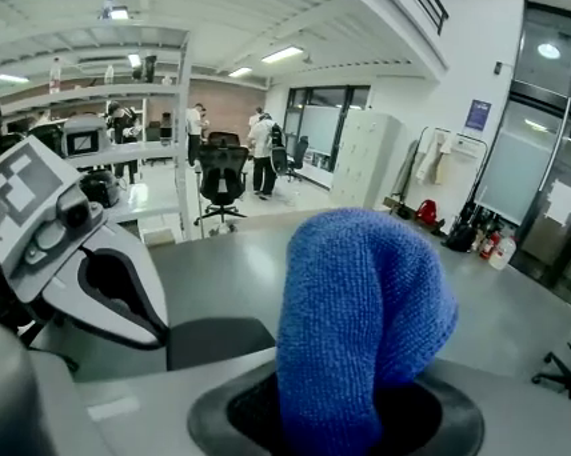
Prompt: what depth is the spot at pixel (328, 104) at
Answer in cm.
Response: 469.2 cm

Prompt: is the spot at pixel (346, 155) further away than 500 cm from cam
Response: Nope

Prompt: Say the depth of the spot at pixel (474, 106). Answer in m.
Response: 1.836 m

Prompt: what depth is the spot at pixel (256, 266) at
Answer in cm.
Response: 153.6 cm

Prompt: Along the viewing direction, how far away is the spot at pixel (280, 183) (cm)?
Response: 475.1 cm

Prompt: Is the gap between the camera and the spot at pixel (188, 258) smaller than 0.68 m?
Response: Nope

